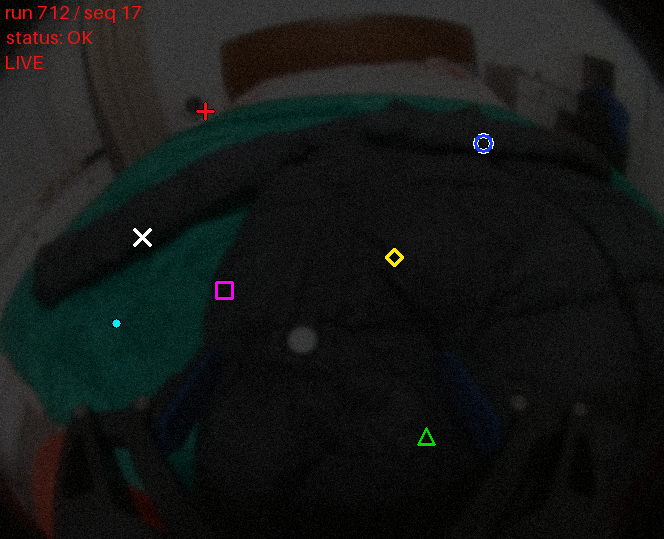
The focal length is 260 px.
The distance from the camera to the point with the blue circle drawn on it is 24 centimeters.
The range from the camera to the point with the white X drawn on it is 21 centimeters.
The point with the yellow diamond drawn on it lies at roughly 12 centimeters from the camera.
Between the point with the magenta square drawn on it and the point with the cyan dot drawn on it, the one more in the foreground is the point with the magenta square drawn on it.
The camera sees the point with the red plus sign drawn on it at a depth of 164 centimeters.
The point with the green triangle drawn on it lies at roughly 8 centimeters from the camera.
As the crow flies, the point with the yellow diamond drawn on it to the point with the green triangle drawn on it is 8 centimeters.
